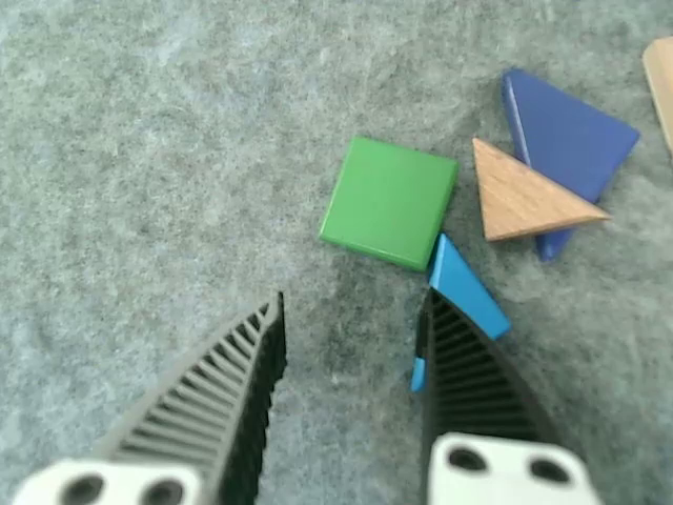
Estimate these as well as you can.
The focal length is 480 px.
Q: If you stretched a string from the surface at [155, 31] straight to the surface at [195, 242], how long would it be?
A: 7.6cm
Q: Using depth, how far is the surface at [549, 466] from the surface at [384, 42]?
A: 13.1cm
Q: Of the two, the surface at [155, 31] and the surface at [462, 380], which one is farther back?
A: the surface at [155, 31]
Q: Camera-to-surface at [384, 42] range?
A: 15.5cm
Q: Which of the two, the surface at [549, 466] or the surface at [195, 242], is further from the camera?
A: the surface at [195, 242]
